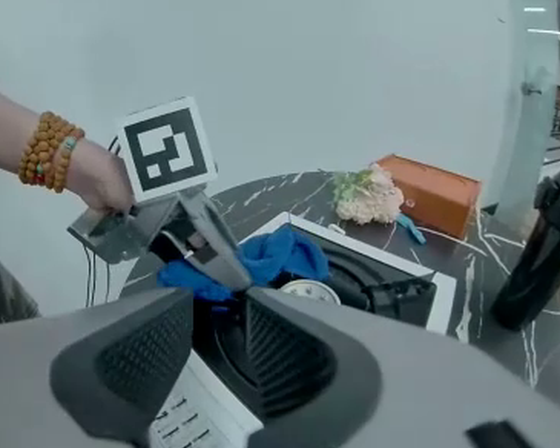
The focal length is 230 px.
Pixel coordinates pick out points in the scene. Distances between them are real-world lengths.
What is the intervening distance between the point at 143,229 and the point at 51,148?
108 mm

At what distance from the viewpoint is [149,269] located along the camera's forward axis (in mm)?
370

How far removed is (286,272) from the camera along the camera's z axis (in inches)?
10.84

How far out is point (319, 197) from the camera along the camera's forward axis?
0.60m

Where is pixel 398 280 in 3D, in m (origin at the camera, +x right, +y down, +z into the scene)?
(0.135, 0.066, 0.267)

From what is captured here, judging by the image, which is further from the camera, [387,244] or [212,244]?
[387,244]

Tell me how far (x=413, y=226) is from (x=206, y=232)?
44.2 centimetres

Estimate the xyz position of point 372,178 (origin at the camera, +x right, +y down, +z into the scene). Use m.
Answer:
(0.187, -0.085, 0.463)

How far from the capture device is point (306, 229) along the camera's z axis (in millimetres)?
350

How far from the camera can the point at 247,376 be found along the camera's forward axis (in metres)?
0.18

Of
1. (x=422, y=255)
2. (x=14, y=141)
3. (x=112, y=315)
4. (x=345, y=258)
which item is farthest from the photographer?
(x=422, y=255)

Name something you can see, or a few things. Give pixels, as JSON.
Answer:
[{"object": "black bottle", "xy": [540, 237]}, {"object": "bead bracelet", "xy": [49, 151]}]

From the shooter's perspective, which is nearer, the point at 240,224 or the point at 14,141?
the point at 14,141

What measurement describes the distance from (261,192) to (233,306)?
0.42 meters

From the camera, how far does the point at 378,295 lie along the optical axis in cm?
24.8

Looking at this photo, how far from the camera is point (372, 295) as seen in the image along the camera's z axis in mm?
249

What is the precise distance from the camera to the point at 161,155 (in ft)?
0.48

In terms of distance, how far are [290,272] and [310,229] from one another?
0.306ft
